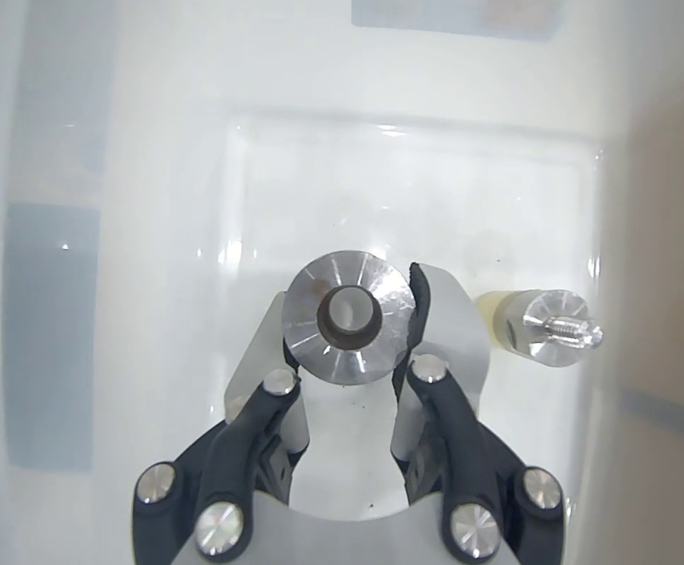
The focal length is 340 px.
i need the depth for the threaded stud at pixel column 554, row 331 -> Looks like 0.097 m.
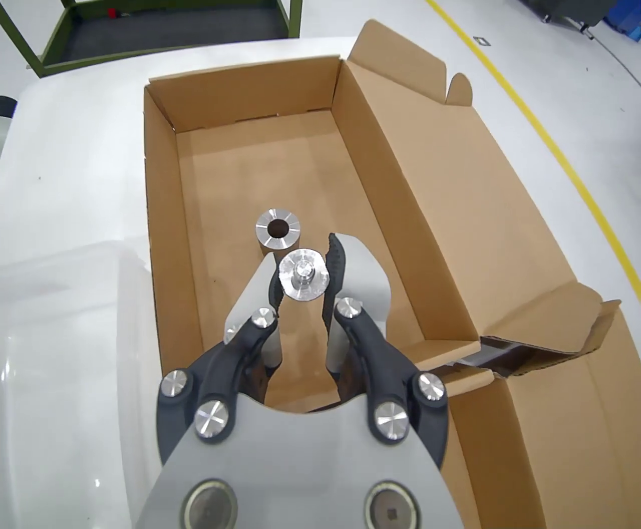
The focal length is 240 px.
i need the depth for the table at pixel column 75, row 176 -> Looks like 0.267 m.
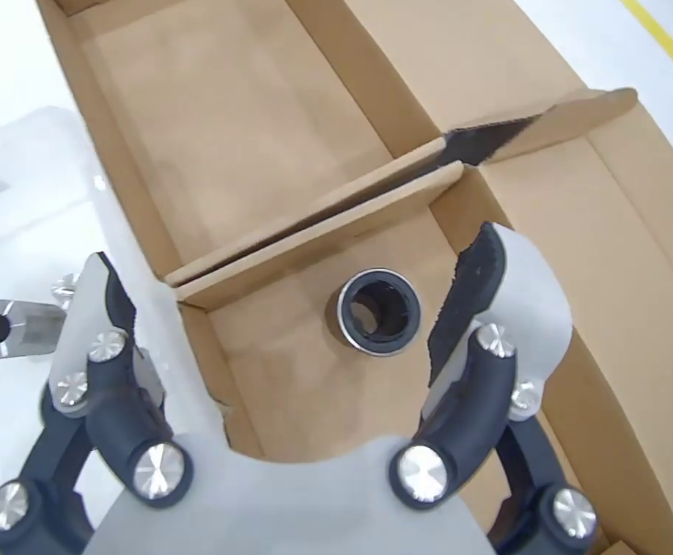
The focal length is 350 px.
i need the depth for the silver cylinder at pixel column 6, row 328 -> Looks like 0.213 m.
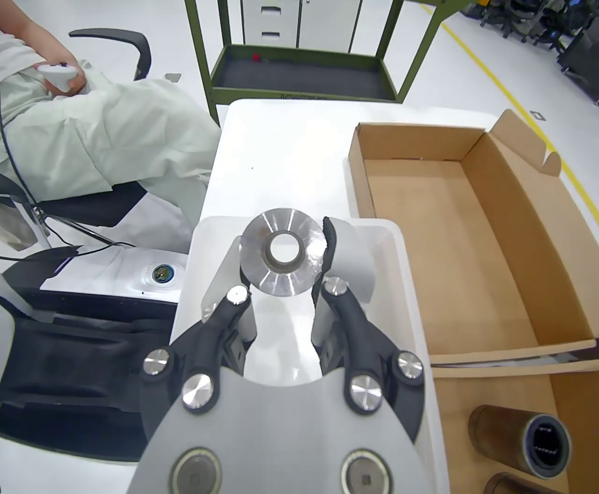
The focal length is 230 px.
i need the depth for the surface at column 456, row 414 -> Looks like 0.221 m.
